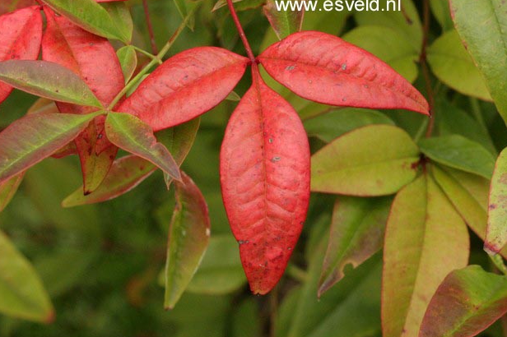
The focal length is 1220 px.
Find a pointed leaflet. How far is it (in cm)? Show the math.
Pixel: (265, 182)
Endpoints: (257, 73), (265, 293)
Size in pixels = √((265 − 257)² + (293 − 73)²) = 220 px
Actual size ≈ 5.6 cm
Distance from the camera = focal length × actual size ÷ size in pixels = 1220 × 5.6 ÷ 220 = 31.1 cm
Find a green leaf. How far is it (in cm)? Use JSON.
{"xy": [498, 26], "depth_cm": 34.1}
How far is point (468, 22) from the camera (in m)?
0.342
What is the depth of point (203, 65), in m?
0.324
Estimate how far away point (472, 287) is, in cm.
33.4
